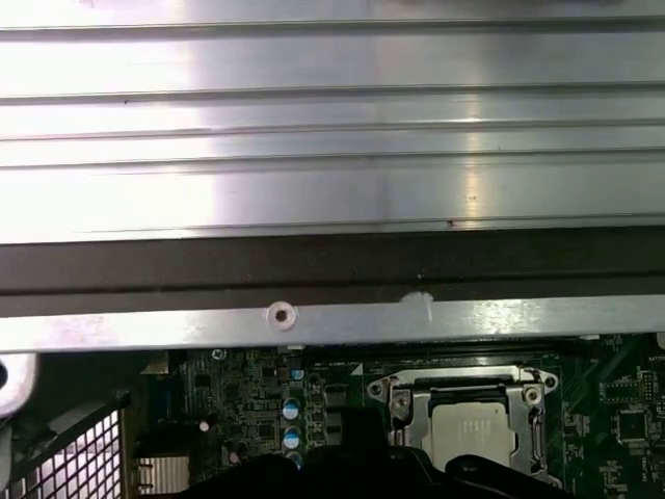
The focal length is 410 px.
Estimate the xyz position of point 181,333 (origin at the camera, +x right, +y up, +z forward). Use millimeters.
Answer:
(-25, -13, 68)

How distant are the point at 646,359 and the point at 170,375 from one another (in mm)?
255

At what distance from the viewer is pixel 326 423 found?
0.692ft

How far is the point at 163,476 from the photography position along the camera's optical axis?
0.605 ft

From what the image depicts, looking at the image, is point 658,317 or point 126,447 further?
point 126,447

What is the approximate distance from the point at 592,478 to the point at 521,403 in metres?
0.061

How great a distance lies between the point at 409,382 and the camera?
0.706ft

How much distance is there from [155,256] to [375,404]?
0.175 meters

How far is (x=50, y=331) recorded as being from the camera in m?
0.067

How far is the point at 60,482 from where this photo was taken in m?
0.136

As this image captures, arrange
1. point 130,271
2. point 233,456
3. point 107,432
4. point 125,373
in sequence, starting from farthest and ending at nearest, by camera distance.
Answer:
point 233,456, point 107,432, point 125,373, point 130,271

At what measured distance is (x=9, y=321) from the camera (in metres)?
0.067

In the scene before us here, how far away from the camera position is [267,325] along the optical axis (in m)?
0.069

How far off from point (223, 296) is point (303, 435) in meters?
0.171

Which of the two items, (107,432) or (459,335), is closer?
(459,335)

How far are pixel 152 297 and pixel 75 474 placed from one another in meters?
0.122

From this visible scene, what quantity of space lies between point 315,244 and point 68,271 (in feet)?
0.136

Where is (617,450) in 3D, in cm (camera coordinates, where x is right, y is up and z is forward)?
(15.4, -10.6, 22.0)

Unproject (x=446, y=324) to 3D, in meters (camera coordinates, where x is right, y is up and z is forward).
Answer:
(0.019, -0.012, 0.069)

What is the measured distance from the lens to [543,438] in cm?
21.4

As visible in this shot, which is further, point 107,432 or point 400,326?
point 107,432

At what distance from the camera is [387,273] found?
0.225ft

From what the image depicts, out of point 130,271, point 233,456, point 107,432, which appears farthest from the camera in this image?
point 233,456
